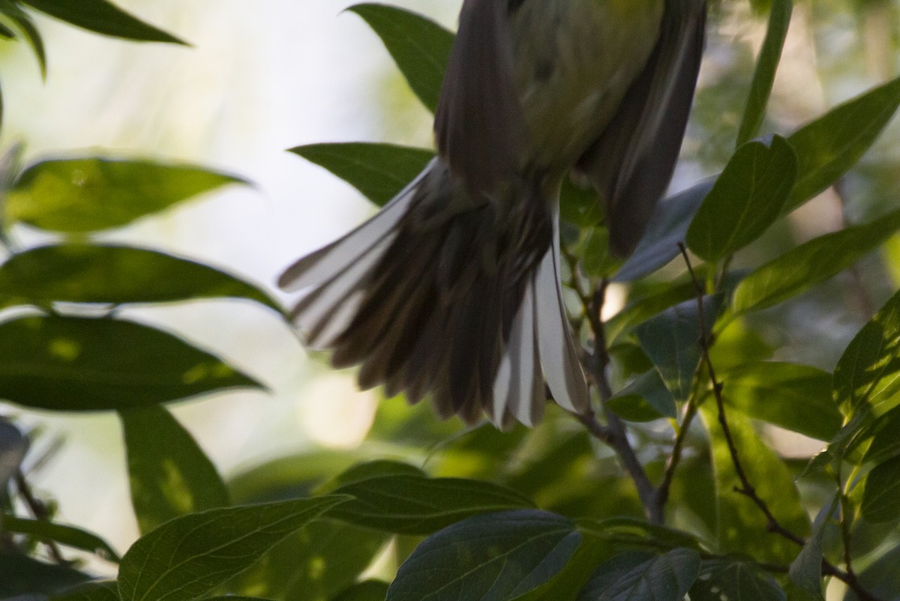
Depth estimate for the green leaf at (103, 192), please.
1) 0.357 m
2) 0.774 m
1
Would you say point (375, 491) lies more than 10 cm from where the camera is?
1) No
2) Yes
2
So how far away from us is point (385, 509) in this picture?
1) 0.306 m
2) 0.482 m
1
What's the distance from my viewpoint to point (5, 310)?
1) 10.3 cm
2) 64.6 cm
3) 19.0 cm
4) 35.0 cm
4
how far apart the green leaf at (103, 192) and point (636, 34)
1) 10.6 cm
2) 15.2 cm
2
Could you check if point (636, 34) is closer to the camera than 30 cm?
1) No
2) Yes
1
